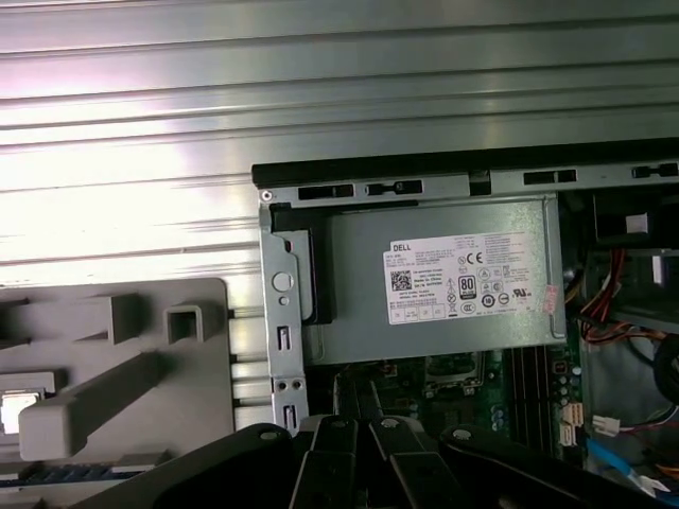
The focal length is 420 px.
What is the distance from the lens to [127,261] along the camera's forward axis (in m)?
0.369

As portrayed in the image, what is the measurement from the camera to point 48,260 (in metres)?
0.367

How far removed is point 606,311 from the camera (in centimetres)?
32.3

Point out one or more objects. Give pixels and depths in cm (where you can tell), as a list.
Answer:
- grey holder (127, 318): 34.8 cm
- cpu (18, 410)

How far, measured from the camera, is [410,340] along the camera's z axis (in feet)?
0.713

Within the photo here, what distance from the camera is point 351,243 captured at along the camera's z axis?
0.705 feet

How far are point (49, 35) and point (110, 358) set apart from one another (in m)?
0.288

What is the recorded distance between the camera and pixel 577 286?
31.3cm

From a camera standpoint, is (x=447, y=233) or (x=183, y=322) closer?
(x=447, y=233)

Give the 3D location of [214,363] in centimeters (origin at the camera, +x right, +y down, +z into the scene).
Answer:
(-10.7, 8.8, 36.7)

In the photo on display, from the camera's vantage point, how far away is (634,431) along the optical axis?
14.55 inches

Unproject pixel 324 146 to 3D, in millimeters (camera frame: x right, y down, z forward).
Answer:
(-12, -102, 369)

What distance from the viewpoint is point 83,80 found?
36.5 centimetres

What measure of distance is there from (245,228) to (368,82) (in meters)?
0.168

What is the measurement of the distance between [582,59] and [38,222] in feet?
1.655

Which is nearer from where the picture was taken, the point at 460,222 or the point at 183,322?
the point at 460,222

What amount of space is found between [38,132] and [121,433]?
274mm
